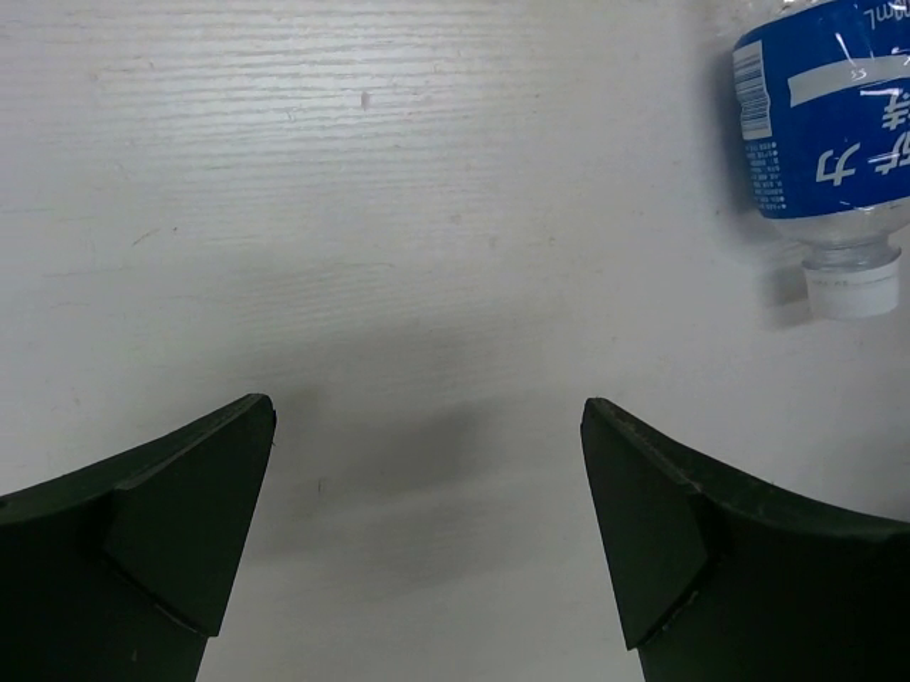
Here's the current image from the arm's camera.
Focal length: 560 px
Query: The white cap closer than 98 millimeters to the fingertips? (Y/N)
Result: N.
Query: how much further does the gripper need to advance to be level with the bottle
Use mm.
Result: 105
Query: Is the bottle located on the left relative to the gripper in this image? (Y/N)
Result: N.
